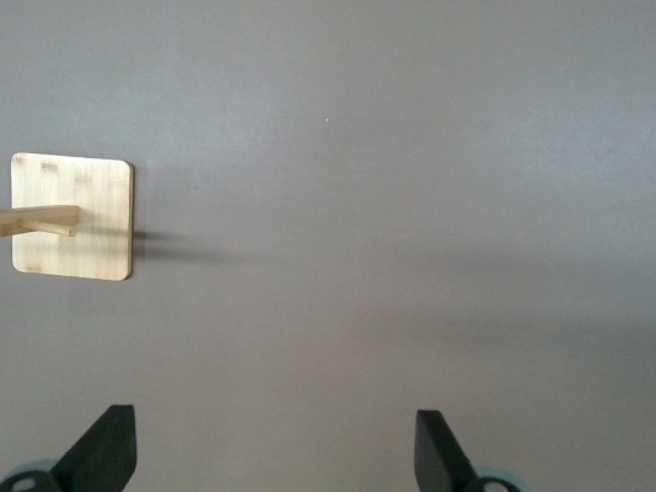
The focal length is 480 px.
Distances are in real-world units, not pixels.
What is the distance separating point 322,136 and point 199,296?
269mm

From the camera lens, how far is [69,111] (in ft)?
1.996

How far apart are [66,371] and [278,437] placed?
314 mm

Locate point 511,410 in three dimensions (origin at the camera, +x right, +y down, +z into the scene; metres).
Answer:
(0.253, 0.228, 0.662)

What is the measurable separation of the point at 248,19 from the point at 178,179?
0.222 metres

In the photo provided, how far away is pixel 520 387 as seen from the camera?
65.8cm

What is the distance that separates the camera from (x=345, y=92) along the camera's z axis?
0.610 metres

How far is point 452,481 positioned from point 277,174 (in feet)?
1.763

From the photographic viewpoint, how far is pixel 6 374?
650mm

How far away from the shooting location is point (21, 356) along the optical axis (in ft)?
2.123

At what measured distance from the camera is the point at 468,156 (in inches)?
24.45

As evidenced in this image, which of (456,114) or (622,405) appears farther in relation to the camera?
(622,405)

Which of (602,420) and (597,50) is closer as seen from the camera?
(597,50)

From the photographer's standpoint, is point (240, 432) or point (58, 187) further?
point (240, 432)

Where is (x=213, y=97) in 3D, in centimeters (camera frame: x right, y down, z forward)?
(-14.8, -19.1, 60.9)

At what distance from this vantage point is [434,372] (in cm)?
65.5

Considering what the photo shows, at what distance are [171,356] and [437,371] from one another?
36.9 centimetres

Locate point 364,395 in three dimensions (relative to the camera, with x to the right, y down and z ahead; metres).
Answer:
(0.050, 0.208, 0.658)

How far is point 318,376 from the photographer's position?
0.654 meters

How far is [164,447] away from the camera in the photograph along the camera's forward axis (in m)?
0.665

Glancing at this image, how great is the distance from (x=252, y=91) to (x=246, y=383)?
39.3cm
